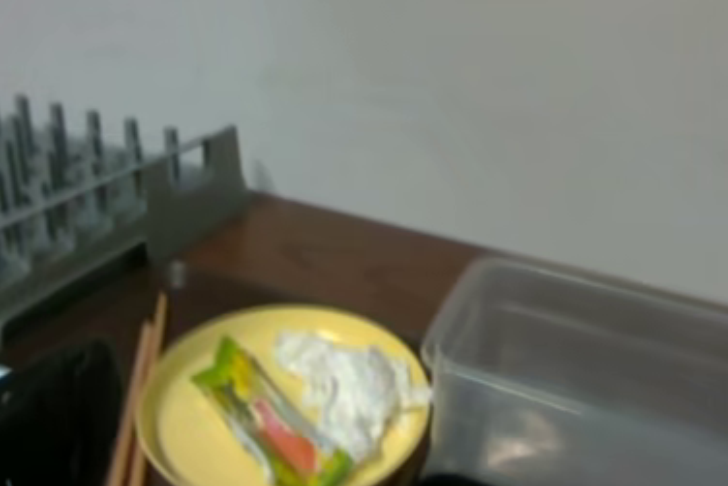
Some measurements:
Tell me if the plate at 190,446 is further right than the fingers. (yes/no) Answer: no
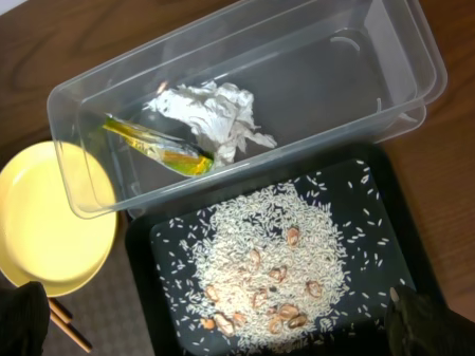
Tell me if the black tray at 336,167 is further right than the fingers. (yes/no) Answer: yes
